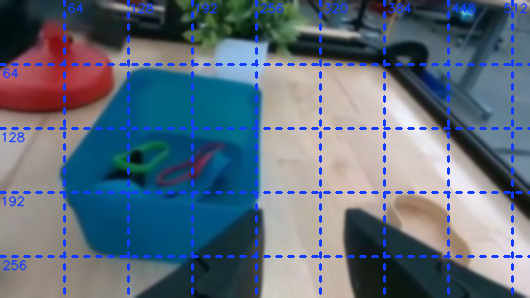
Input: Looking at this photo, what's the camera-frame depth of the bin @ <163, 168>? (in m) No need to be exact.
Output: 0.36 meters
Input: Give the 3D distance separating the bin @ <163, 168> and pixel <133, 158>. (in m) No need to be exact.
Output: 0.03 meters
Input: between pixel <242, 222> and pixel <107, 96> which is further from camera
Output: pixel <107, 96>
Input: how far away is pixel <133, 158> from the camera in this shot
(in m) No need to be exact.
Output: 0.34 meters
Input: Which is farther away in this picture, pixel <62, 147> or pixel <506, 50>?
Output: pixel <506, 50>
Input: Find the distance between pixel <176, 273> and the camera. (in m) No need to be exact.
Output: 0.07 meters
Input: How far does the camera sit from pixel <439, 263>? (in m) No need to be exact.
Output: 0.07 meters
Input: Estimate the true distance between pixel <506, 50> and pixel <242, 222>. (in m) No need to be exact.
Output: 5.22 meters
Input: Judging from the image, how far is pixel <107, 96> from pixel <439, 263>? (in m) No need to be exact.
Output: 0.45 meters
